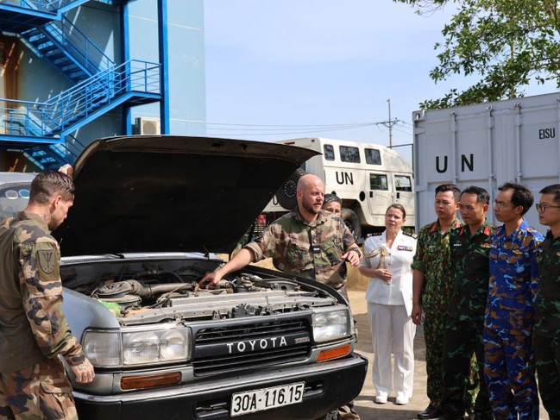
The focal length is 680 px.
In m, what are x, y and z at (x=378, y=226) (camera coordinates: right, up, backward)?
(2.69, -0.45, -18.45)

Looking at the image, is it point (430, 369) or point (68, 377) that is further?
point (430, 369)

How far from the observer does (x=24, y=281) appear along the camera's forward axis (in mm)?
2947

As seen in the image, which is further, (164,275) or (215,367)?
(164,275)

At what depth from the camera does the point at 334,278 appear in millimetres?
5090

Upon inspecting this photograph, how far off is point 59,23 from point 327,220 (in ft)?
47.3

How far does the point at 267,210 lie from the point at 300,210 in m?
12.3

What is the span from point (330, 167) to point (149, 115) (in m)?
5.60

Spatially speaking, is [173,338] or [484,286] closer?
[173,338]

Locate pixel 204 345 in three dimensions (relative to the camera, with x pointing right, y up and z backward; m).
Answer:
(-0.39, -0.71, -3.52)

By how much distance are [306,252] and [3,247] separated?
2.49 metres

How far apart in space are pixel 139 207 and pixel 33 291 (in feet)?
5.80

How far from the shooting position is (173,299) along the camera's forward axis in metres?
3.82

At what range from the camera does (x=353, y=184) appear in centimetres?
1794

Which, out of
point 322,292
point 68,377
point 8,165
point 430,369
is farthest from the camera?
point 8,165

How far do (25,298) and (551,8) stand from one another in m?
11.0

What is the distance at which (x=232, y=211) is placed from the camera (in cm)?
511

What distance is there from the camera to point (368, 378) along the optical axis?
6.55 m

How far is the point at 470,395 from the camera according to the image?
201 inches

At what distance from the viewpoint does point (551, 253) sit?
13.6 feet

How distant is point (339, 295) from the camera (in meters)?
4.28

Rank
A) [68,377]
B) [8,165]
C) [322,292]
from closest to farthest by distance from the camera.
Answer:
[68,377] < [322,292] < [8,165]

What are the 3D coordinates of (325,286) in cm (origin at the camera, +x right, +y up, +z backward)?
(30, -50, -443)
